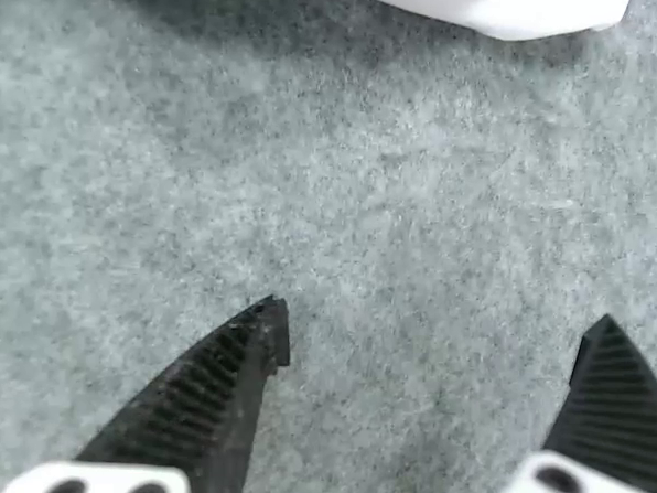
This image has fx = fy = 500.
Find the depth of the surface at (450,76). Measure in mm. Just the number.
163
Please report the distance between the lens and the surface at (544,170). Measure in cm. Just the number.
17.1
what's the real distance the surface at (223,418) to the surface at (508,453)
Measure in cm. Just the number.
12.4
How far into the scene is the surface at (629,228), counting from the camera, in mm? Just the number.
186
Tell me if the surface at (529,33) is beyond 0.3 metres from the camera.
No
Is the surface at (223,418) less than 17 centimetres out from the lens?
Yes
